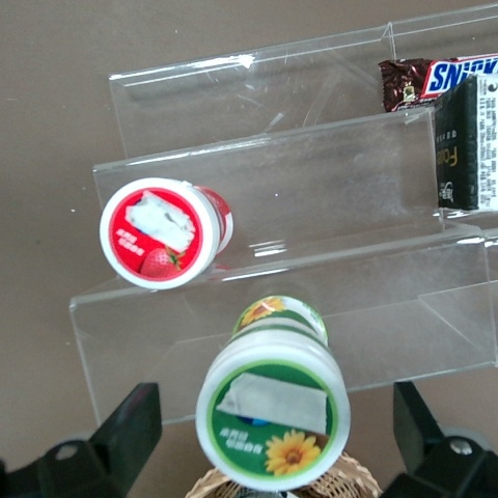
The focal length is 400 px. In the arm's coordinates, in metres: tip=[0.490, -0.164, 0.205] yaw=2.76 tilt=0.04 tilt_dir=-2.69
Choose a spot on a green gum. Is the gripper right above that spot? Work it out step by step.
Green gum: at (272, 420)
Where the gripper would land: (278, 386)
Error right in the image: about -0.002 m
Error up in the image: about -0.004 m
Image right, in the arm's axes = (cos(yaw), sin(yaw)) = (cos(2.76), sin(2.76)) = (-0.928, 0.372)
Image up, in the arm's axes = (-sin(yaw), cos(yaw)) = (-0.372, -0.928)
Move = error right * image right + error up * image up = -0.002 * (-0.928, 0.372) + (-0.004) * (-0.372, -0.928) = (0.003, 0.003) m
Target = tip + move = (0.490, -0.164) + (0.003, 0.003) = (0.493, -0.161) m
Length of the move = sqrt(0.003^2 + 0.003^2) = 0.004 m
Lined up (within 0.02 m)? 0.004 < 0.02, so yes
